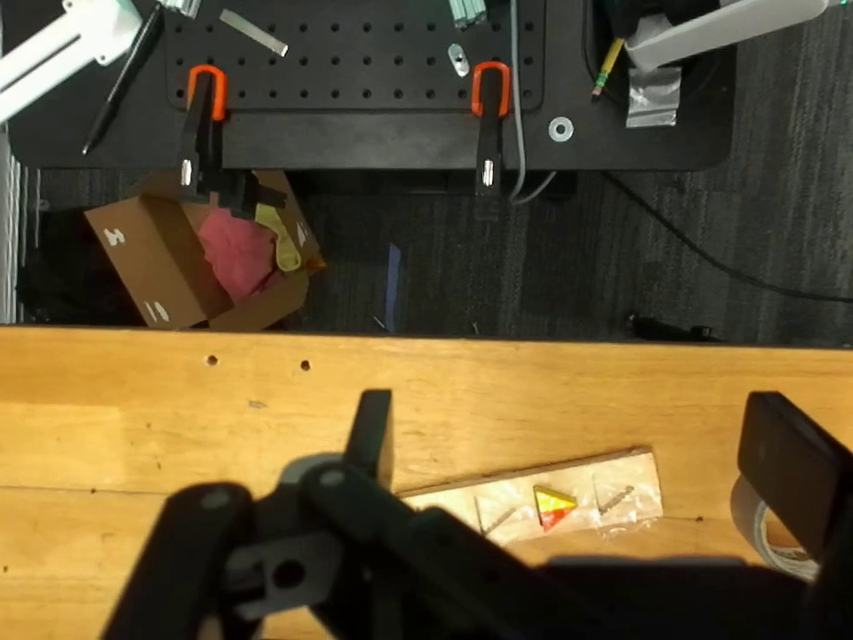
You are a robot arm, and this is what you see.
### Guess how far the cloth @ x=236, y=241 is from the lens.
Approximately 4.4 feet.

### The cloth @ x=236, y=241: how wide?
Approximately 0.5 feet.

